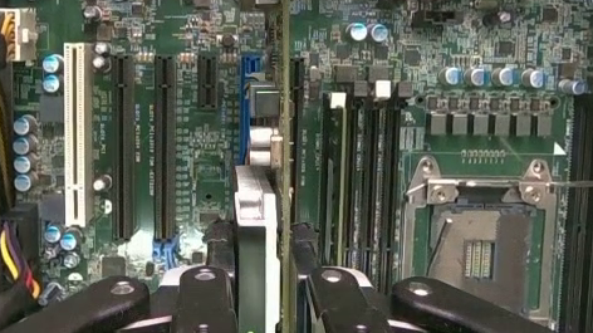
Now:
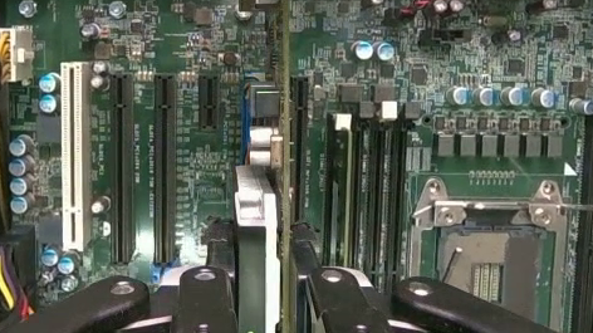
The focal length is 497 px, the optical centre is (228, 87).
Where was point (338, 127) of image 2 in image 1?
[333, 106]
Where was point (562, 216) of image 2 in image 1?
[551, 194]
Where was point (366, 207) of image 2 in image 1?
[360, 186]
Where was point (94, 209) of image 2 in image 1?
[96, 187]
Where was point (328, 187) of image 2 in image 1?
[324, 165]
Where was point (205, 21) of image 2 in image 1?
[204, 4]
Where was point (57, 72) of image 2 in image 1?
[60, 53]
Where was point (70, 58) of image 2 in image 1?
[73, 39]
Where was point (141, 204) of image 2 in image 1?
[141, 182]
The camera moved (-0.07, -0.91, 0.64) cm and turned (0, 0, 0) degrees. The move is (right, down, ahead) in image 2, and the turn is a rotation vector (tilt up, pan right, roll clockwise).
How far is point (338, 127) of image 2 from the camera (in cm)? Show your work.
Match in image 1: (333, 106)
Lens distortion: small
Without the rotation = (333, 106) rotated by (0, 0, 0) degrees = (333, 106)
Parallax in y = 106 - 127 = -21 px
Pixels from centre = 106 - 87 = 19 px
Depth = (focal length * move down - pixels from centre * move ahead) / parallax = (497 * (-0.91) - 19 * 0.64) / (-21) = (-452.27 - 12.16) / (-21) = -464.43 / (-21) = 22.1 cm
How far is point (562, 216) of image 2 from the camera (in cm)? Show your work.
Match in image 1: (551, 194)
Lens distortion: small
Without the rotation = (551, 194) rotated by (0, 0, 0) degrees = (551, 194)
Parallax in y = 194 - 216 = -22 px
Pixels from centre = 194 - 87 = 107 px
Depth = (focal length * move down - pixels from centre * move ahead) / parallax = (497 * (-0.91) - 107 * 0.64) / (-22) = (-452.27 - 68.48) / (-22) = -520.75 / (-22) = 23.7 cm
